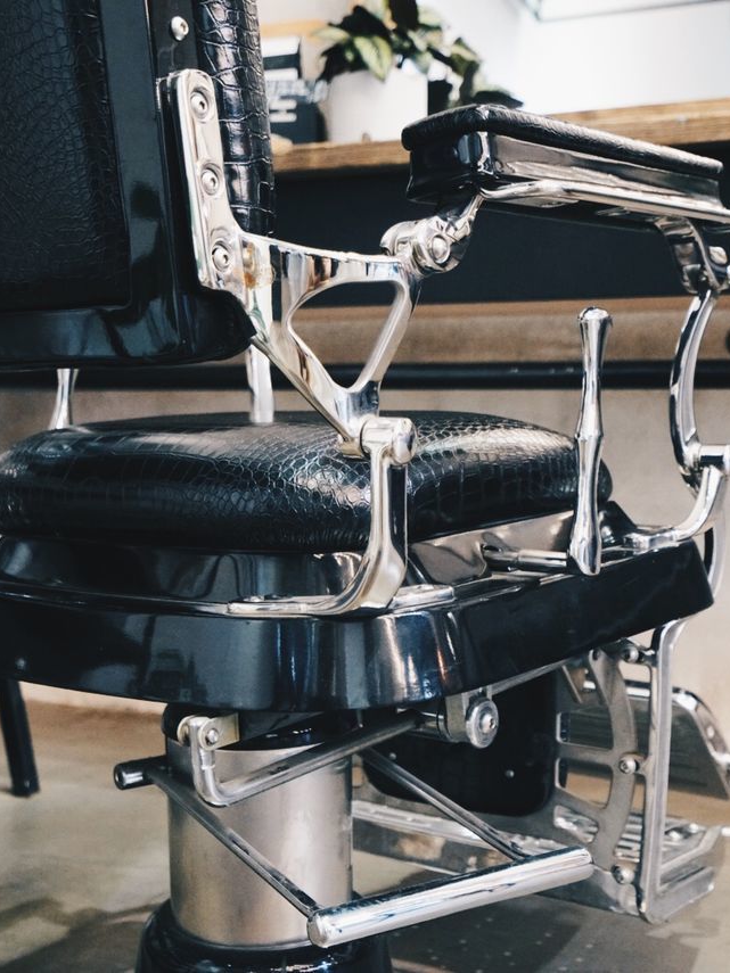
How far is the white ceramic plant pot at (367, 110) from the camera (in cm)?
191.3
